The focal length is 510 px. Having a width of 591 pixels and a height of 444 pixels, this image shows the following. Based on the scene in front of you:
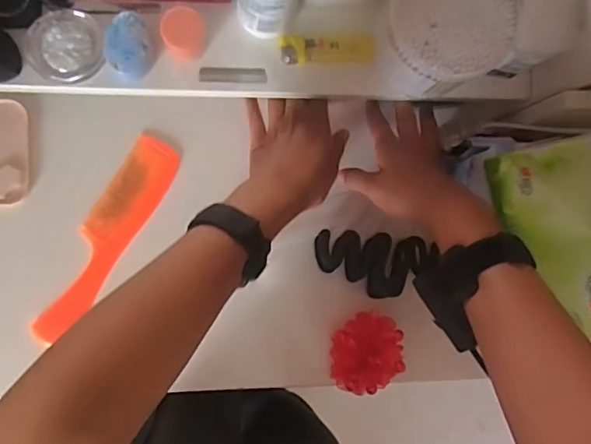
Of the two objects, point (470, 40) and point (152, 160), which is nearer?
point (470, 40)

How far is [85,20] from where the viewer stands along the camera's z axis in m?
0.42

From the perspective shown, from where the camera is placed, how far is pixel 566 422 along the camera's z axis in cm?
27.2

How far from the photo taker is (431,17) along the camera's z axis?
396mm

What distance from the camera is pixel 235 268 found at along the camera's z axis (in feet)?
1.19

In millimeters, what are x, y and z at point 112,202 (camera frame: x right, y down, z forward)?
(-178, -19, 496)

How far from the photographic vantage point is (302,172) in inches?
16.80

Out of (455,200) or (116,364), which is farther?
(455,200)

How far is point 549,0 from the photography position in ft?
1.31

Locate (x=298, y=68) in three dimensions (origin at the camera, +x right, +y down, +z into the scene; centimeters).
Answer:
(0.3, -13.5, 44.9)

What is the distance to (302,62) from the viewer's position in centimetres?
44.8

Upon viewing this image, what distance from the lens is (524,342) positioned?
0.30 m

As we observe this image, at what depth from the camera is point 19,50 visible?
0.42 m

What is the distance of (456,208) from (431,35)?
13.9 centimetres

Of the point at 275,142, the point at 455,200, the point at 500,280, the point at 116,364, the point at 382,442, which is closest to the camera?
the point at 116,364

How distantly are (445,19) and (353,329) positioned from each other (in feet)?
0.93

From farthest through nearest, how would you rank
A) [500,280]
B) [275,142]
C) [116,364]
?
[275,142] → [500,280] → [116,364]

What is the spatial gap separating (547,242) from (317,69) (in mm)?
239

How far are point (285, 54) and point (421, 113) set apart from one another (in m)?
0.15

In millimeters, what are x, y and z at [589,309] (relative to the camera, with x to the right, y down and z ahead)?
(214, 64, 371)

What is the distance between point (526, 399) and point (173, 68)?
1.190ft

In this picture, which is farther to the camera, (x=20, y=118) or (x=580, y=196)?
(x=20, y=118)

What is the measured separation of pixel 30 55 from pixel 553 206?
0.43 m
